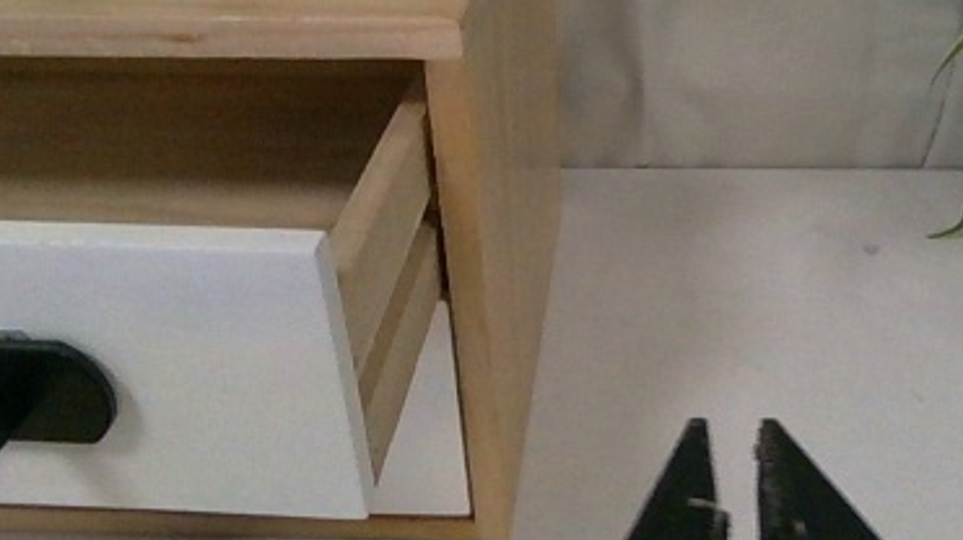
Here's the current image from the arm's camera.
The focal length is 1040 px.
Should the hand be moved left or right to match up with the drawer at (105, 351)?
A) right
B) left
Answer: B
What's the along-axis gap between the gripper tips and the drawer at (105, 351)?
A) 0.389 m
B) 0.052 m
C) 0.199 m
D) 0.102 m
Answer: D
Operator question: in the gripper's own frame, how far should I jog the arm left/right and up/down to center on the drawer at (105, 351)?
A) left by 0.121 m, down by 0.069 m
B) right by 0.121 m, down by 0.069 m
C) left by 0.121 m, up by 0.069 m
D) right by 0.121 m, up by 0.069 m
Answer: A
